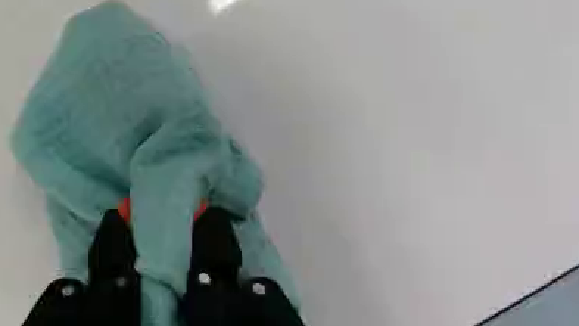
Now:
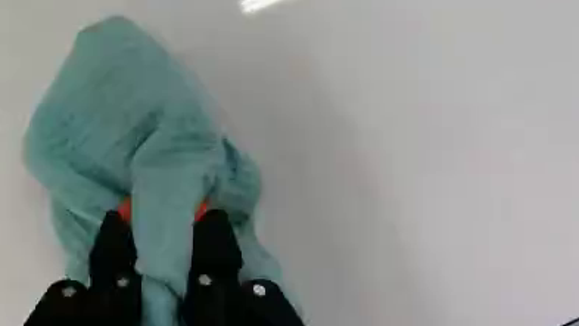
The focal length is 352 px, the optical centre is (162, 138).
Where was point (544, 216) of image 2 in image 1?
[435, 215]
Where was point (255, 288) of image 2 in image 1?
on the gripper
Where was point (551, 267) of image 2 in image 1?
[448, 267]
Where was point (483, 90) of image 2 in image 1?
[362, 94]
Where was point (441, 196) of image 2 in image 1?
[330, 207]
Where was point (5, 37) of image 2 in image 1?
out of view
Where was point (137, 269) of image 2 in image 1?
on the gripper
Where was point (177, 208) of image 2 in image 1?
moved
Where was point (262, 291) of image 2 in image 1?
on the gripper
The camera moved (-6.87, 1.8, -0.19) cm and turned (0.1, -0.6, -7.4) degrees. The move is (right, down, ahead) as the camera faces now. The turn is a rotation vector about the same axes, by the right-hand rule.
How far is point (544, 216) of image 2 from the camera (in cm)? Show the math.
Same point in image 1: (435, 215)
Lens distortion: too large to triangulate
Estimated depth: about 19.1 cm
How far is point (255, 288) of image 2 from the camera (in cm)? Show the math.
Same point in image 1: it moves with the camera, so can't triangulate
Estimated depth: about 12.6 cm
